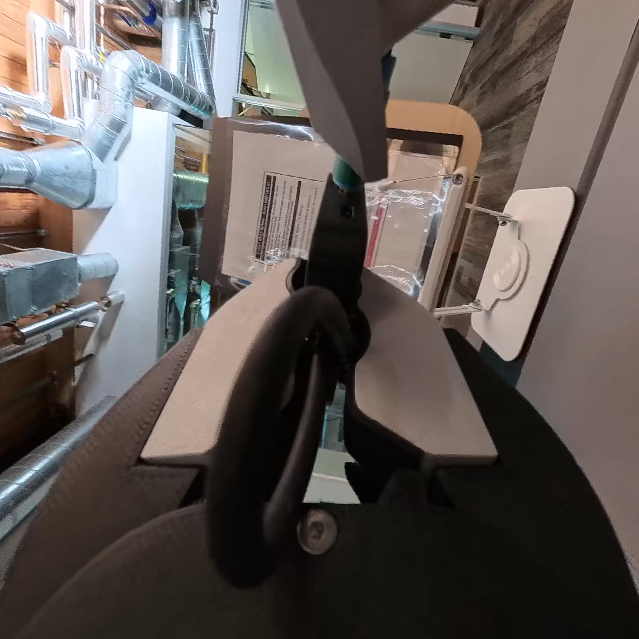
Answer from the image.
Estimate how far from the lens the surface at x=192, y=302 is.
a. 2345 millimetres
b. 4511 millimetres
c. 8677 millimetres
b. 4511 millimetres
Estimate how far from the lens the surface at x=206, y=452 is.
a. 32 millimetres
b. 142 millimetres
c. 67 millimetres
c. 67 millimetres
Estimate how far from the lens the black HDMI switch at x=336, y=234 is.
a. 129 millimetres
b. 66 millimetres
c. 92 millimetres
c. 92 millimetres
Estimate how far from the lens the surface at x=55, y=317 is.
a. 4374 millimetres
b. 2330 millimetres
b. 2330 millimetres
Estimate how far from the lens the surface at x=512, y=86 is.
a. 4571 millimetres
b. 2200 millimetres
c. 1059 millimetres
b. 2200 millimetres
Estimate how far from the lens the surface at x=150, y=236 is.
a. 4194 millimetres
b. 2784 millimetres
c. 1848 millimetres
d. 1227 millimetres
b. 2784 millimetres
